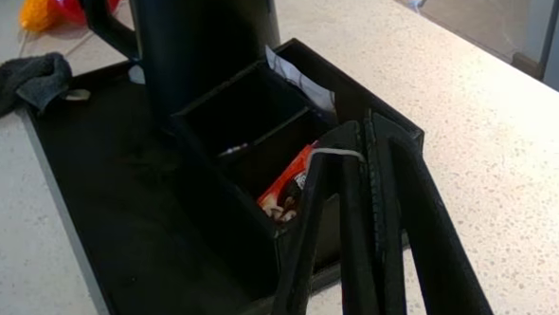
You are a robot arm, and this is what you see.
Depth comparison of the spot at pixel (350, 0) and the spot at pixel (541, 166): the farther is the spot at pixel (350, 0).
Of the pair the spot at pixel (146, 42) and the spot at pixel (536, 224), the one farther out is the spot at pixel (146, 42).
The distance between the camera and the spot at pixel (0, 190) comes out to 21.3 in.
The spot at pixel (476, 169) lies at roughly 19.6 in from the camera.
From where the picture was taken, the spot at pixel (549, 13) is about 64.7 in away.
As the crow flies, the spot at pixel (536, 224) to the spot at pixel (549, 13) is 54.8 in.
